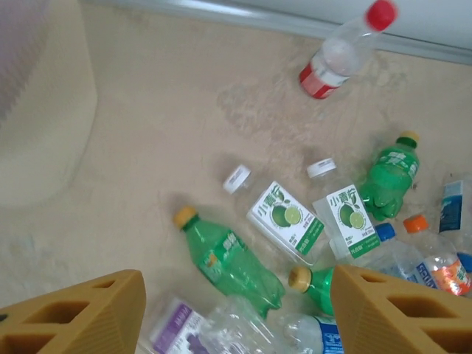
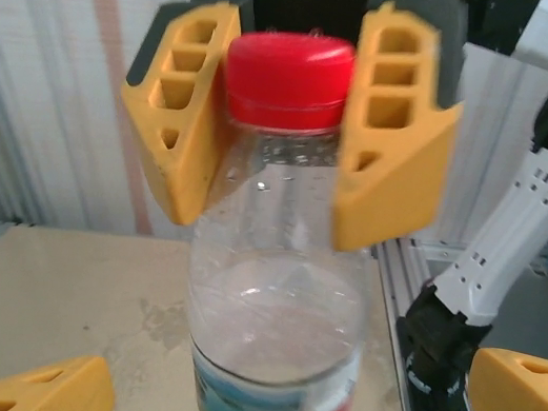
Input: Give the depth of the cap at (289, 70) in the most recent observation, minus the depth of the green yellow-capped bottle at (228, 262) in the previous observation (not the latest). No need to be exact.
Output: -0.23 metres
